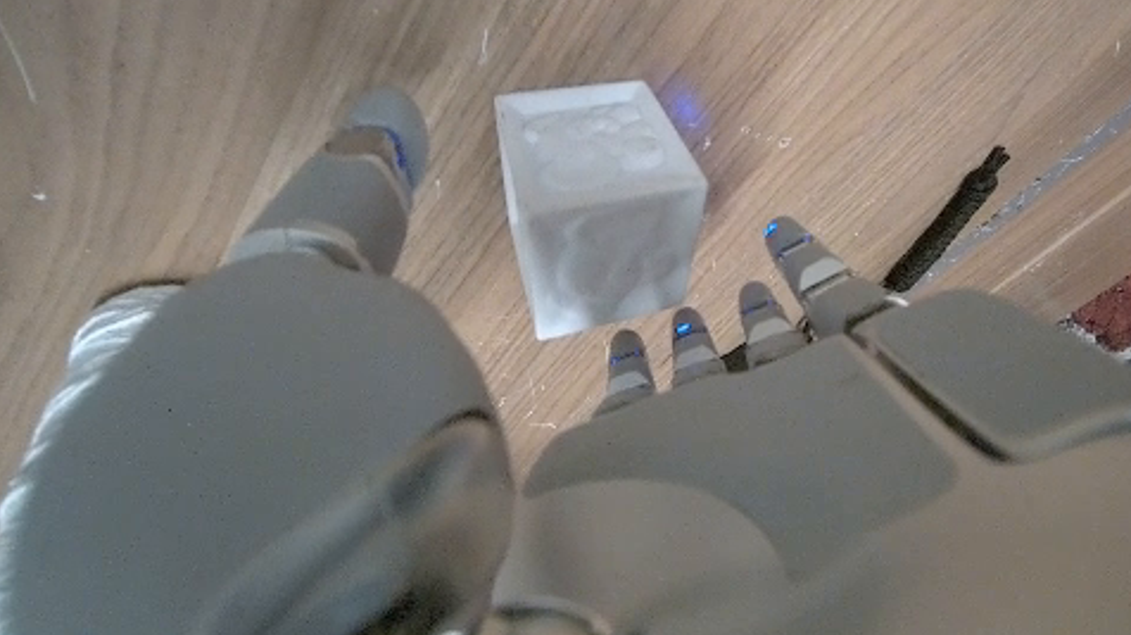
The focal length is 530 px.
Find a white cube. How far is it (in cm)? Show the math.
Position in the image: (604, 186)
Edge pixels: (509, 220), (707, 180)
Size in pixels = √((707 − 509)² + (220 − 180)²) = 202 px
Actual size ≈ 5.4 cm
Distance = focal length × actual size ÷ size in pixels = 530 × 5.4 ÷ 202 = 14.2 cm
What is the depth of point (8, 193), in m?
0.14
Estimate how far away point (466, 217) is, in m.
0.19
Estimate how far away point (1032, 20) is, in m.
0.22
